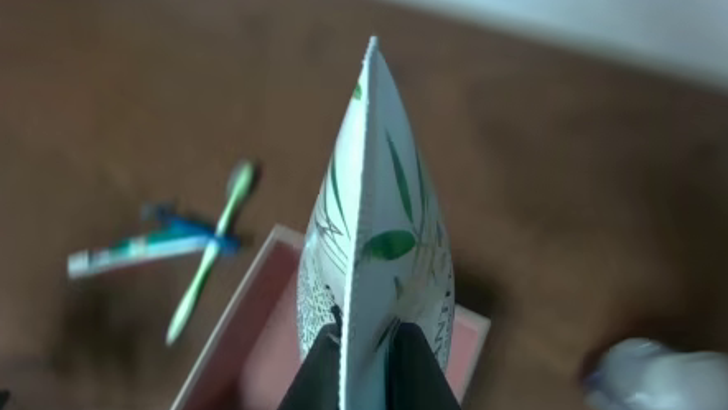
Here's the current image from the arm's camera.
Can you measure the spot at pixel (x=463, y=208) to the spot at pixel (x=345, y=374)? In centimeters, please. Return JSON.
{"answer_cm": 47.9}

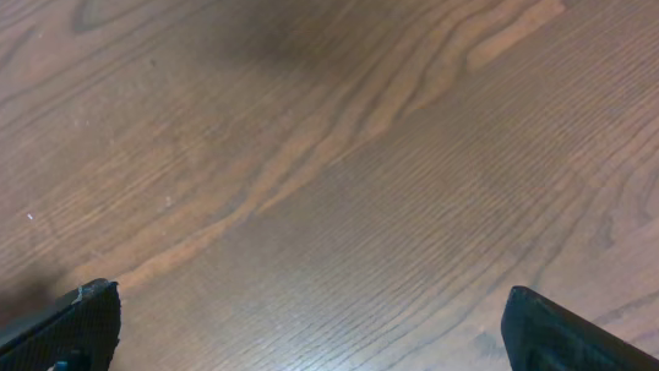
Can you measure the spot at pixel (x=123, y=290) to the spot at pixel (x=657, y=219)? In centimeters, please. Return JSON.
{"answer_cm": 45.1}

